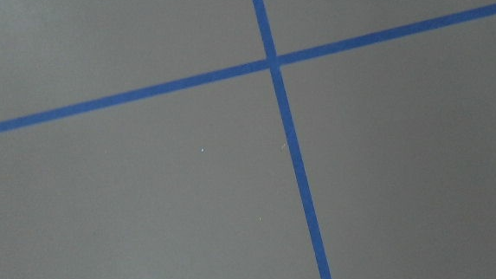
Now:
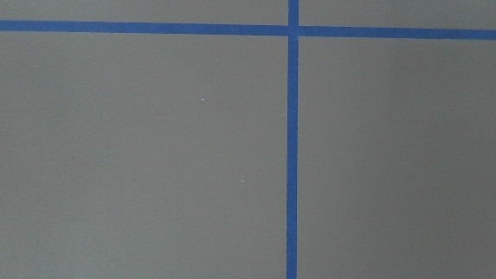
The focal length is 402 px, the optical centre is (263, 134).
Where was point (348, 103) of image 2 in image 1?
[345, 119]
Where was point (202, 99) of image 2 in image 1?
[201, 150]
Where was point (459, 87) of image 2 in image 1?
[453, 75]
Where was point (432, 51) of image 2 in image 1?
[417, 46]
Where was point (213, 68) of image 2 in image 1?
[204, 118]
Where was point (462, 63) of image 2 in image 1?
[450, 50]
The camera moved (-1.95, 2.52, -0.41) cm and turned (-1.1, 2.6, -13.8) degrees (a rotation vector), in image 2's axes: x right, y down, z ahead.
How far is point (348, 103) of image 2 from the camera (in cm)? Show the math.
In image 1: (345, 119)
Lens distortion: small
With the camera's turn undone = (345, 119) rotated by (1.1, -2.6, 13.8) degrees = (328, 129)
Shift in y = 129 - 103 = 26 px
Pixels from centre = 129 - 134 = -5 px
Depth = (focal length * move down - pixels from centre * move ahead) / shift = (402 * 2.52 - (-5) * (-0.41)) / 26 = (1013.04 - 2.05) / 26 = 1010.99 / 26 = 38.9 cm
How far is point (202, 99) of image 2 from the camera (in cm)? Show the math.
In image 1: (201, 150)
Lens distortion: small
With the camera's turn undone = (201, 150) rotated by (1.1, -2.6, 13.8) degrees = (181, 125)
Shift in y = 125 - 99 = 26 px
Pixels from centre = 125 - 134 = -9 px
Depth = (focal length * move down - pixels from centre * move ahead) / shift = (402 * 2.52 - (-9) * (-0.41)) / 26 = (1013.04 - 3.69) / 26 = 1009.35 / 26 = 38.8 cm
